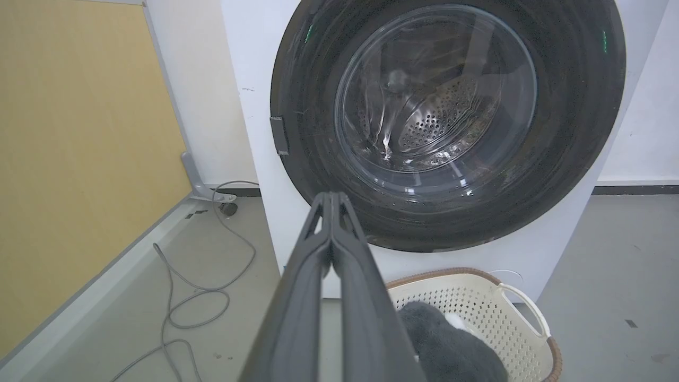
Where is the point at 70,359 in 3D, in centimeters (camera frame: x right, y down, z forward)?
(-65.7, 43.5, 59.1)

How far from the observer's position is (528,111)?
394 mm

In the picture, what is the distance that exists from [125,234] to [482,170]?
102.7 centimetres

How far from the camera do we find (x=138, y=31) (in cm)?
81.5

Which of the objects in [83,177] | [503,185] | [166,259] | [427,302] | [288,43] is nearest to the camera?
[288,43]

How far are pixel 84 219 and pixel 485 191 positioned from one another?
38.95 inches

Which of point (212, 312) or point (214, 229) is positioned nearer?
point (212, 312)

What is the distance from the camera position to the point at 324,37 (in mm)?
347

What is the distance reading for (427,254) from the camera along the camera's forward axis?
550 mm

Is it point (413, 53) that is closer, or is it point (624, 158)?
point (413, 53)

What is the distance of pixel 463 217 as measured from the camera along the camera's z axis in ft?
1.50

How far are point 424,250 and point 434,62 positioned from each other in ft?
1.08

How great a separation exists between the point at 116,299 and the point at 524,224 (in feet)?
3.50

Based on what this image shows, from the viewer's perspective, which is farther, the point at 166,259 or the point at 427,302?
the point at 166,259

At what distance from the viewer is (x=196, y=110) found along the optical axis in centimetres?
101.6

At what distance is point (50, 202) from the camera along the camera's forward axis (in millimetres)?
606

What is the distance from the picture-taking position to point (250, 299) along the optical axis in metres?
0.72

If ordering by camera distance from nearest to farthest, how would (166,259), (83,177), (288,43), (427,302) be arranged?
(288,43), (427,302), (83,177), (166,259)

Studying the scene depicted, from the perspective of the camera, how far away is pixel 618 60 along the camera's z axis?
1.009 ft

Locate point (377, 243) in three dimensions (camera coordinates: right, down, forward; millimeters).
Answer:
(77, 114, 495)

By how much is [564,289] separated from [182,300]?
1.05 metres

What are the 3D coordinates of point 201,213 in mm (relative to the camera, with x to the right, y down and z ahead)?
(-589, 130, 1120)

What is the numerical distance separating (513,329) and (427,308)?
0.523ft
